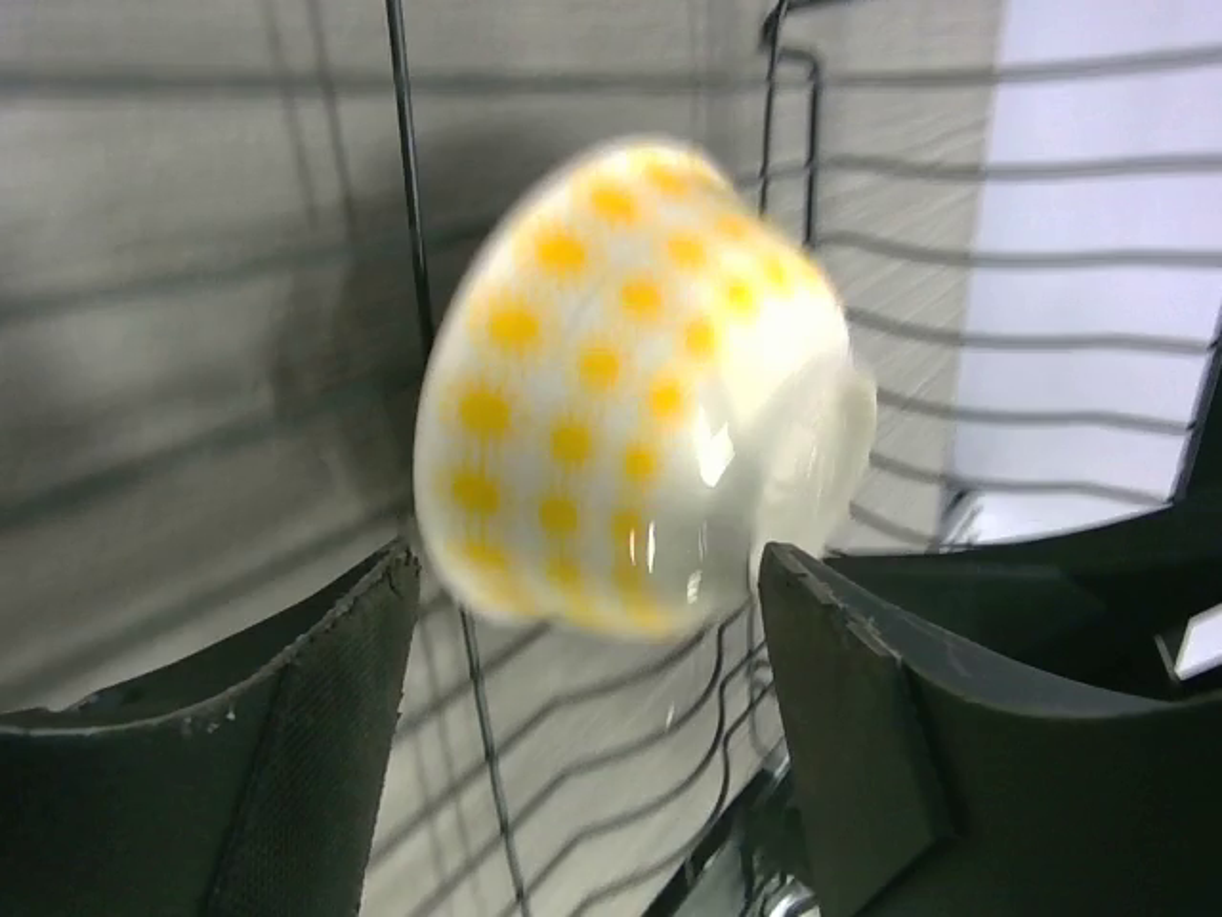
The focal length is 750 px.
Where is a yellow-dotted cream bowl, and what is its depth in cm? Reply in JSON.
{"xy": [646, 405], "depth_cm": 13.5}
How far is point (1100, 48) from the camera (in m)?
0.479
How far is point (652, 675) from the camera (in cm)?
29.2
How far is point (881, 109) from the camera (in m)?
0.337
